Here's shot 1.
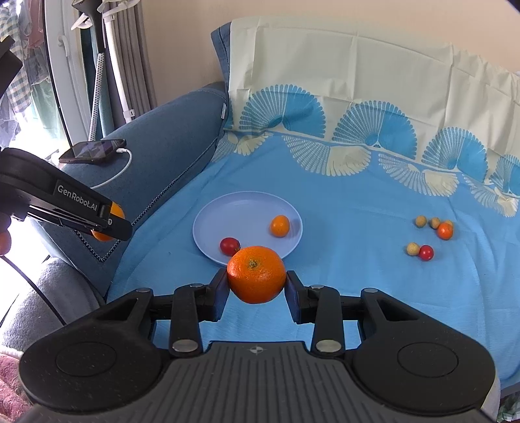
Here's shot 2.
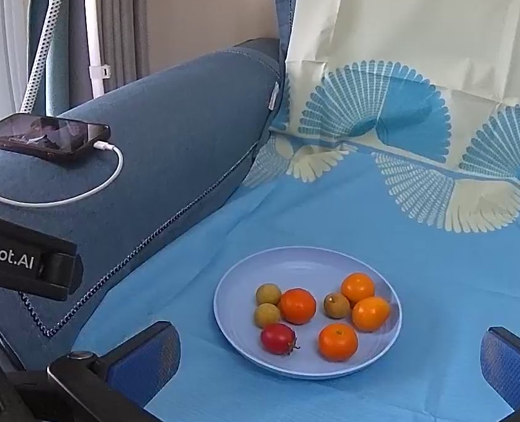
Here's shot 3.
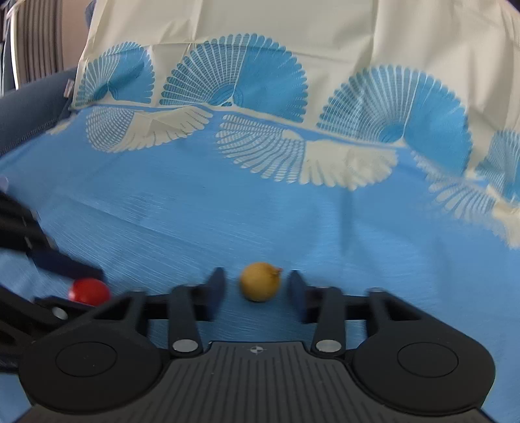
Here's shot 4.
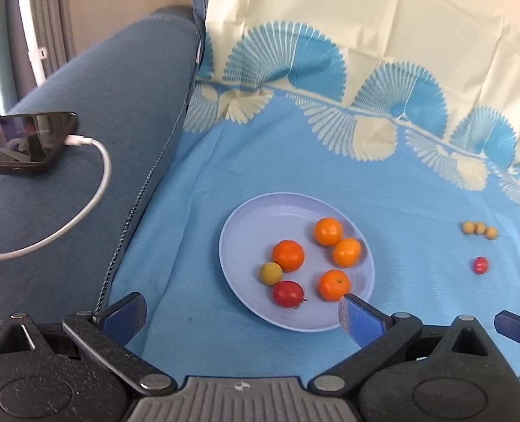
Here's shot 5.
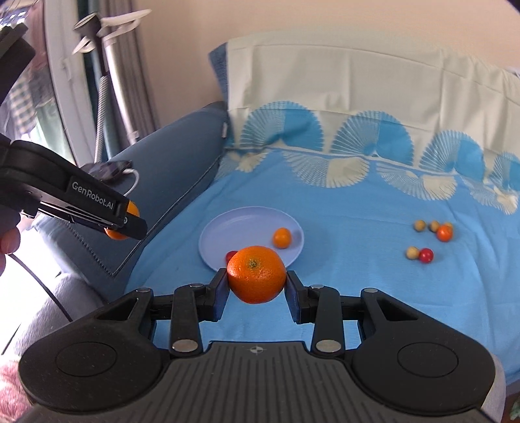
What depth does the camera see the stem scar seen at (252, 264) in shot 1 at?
about 12.6 centimeters
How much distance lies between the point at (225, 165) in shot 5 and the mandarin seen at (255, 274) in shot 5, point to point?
about 65.3 centimeters
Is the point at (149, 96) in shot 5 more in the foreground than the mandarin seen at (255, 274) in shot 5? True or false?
false
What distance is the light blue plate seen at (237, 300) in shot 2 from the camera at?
about 48.6 centimeters
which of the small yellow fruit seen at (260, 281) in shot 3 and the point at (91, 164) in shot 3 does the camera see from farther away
the point at (91, 164) in shot 3
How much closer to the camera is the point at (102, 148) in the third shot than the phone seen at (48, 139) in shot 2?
13.9 centimeters
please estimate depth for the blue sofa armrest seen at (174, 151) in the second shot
about 56.8 centimeters
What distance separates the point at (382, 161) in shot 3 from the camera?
about 28.3 centimeters
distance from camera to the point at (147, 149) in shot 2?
about 53.1 centimeters
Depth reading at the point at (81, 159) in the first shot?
about 35.2 centimeters
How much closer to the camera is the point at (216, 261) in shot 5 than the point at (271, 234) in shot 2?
18.0 centimeters
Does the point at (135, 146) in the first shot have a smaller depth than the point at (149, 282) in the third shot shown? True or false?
false
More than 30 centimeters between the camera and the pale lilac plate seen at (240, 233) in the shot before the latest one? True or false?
true
